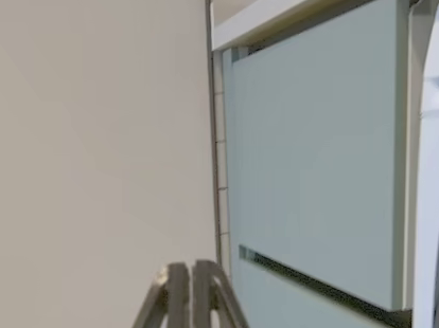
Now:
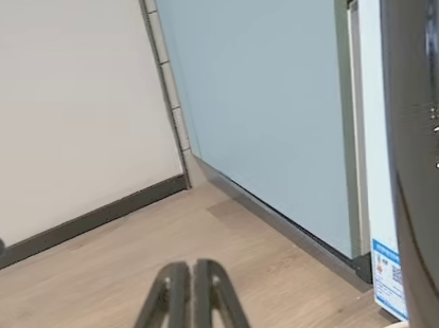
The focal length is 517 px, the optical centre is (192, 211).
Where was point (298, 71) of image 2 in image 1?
out of view
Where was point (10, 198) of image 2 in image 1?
out of view
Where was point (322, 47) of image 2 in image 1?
out of view
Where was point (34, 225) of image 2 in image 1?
out of view
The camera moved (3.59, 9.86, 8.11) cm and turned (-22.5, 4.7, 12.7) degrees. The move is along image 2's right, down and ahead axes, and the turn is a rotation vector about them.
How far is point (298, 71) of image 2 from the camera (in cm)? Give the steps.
Same point in image 1: out of view, so can't triangulate
Estimated depth ≈ 70.1 cm
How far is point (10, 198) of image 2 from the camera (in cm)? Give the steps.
Same point in image 1: out of view, so can't triangulate
Estimated depth ≈ 107.9 cm
